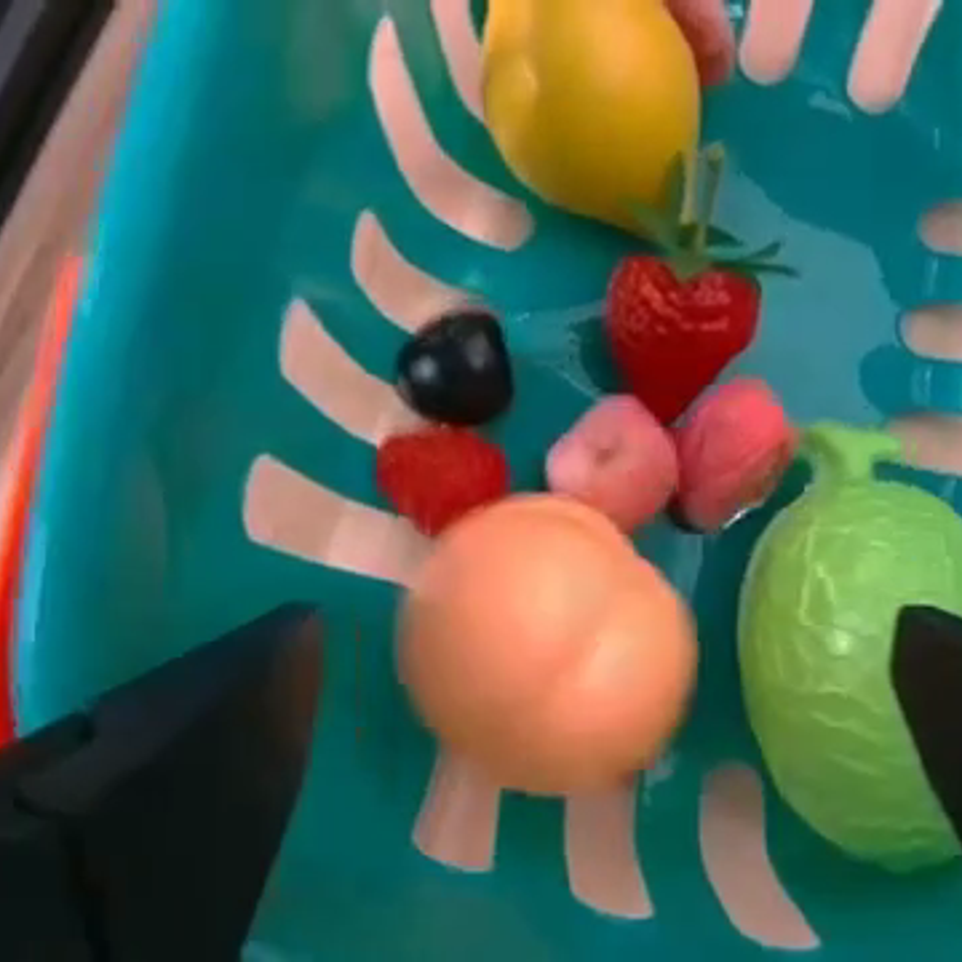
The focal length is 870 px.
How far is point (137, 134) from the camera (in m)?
0.10
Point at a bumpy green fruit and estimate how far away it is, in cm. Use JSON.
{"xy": [869, 629], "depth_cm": 13.4}
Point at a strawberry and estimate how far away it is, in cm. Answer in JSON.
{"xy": [682, 316], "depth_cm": 16.7}
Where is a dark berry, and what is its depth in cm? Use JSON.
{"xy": [455, 367], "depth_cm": 17.2}
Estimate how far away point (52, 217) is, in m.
0.20
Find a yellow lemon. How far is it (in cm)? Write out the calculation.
Pixel: (594, 94)
Opposite edges: (485, 117), (698, 117)
Apparent size = 698 - 485 = 213 px
Actual size ≈ 4.4 cm
Distance = focal length × actual size / apparent size = 870 × 4.4 / 213 = 18.0 cm
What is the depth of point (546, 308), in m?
0.19
